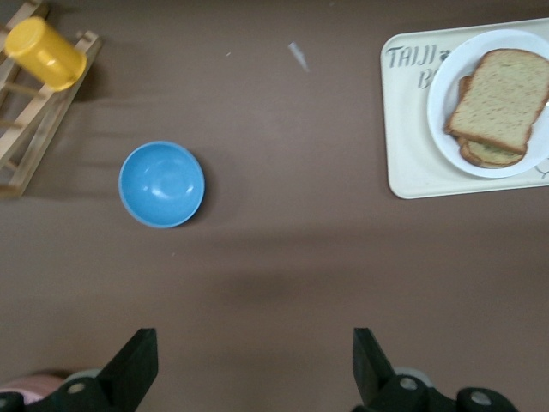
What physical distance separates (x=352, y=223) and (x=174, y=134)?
0.34 m

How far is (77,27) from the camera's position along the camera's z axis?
1.813 feet

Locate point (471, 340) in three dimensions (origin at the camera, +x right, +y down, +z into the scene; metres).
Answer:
(0.342, 0.230, 0.580)

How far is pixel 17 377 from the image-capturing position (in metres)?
0.62

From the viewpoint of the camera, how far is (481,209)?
565mm

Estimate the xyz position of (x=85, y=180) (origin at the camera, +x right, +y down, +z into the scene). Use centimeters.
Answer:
(-33.7, -5.1, 57.9)

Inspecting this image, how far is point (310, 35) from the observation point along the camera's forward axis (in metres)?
0.55

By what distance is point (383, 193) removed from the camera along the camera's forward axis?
22.31 inches

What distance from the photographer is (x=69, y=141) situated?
1.880ft

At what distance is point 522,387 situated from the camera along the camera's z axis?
580mm

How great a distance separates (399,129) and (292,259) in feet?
0.94

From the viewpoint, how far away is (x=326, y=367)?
0.60m

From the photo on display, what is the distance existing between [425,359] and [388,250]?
21.0 cm

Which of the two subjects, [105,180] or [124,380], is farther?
[105,180]

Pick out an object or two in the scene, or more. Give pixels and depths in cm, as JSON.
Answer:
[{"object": "plate", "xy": [441, 128], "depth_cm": 55.2}, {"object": "slice", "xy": [501, 99], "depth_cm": 49.4}, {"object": "tray", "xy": [412, 163], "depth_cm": 56.0}]

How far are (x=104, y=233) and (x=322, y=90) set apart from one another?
453mm

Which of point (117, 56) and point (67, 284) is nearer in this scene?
point (117, 56)
